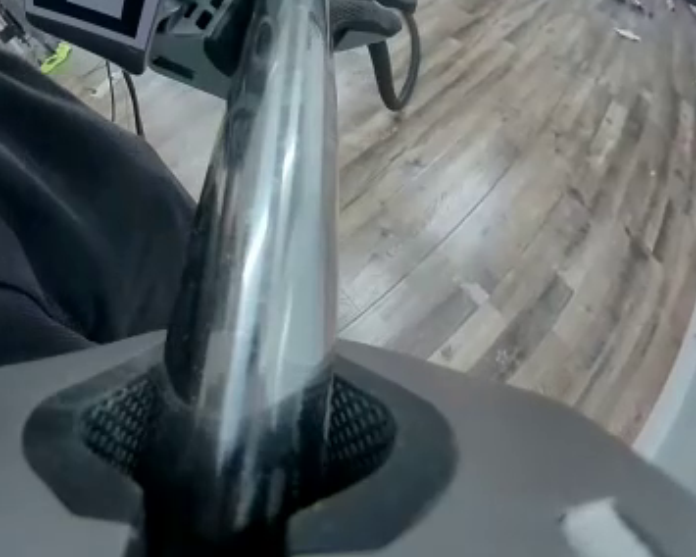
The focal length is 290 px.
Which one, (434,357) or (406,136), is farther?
(406,136)

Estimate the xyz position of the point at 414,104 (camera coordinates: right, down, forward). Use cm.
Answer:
(28.7, -62.7, 104.1)

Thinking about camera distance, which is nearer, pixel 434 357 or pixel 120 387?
pixel 120 387

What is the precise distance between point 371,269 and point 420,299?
0.153m

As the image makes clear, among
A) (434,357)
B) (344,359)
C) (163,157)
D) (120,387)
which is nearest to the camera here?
(120,387)

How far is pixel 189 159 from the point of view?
969 mm

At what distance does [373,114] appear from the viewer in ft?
3.356

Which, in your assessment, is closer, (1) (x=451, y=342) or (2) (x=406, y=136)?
(1) (x=451, y=342)

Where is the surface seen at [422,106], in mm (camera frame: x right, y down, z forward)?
(314, -614, 1037)

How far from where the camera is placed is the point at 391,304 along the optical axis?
85.1cm

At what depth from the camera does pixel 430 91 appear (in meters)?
1.064

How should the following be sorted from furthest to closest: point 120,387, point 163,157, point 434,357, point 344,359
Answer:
1. point 163,157
2. point 434,357
3. point 344,359
4. point 120,387

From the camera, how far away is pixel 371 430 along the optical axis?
8.2 centimetres

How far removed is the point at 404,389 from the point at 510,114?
1297 mm

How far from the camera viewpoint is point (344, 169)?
0.954m

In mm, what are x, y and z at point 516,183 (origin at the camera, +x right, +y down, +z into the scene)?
(567, -276, 959)

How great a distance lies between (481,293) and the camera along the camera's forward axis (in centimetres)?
86.7

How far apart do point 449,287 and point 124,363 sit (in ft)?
2.849

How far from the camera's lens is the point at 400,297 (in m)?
0.857

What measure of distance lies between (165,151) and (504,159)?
4.221ft

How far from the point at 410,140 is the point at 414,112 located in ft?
0.447

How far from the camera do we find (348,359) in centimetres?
9.4

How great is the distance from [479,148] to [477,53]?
1.873 ft
